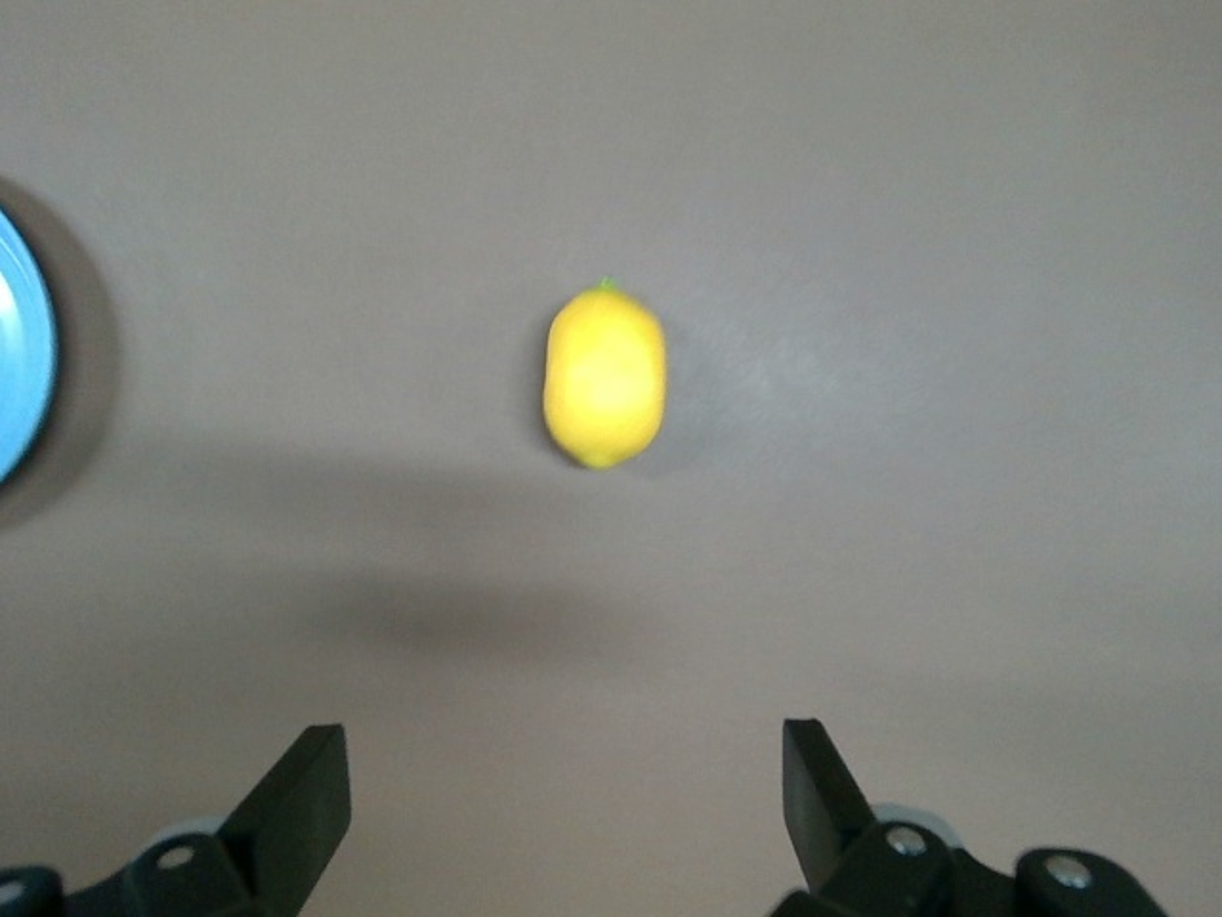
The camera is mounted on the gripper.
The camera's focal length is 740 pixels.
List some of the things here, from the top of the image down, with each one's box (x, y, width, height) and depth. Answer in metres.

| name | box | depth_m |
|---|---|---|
| blue plate | [0, 212, 57, 269] | 0.368 |
| yellow lemon | [542, 281, 124, 187] | 0.328 |

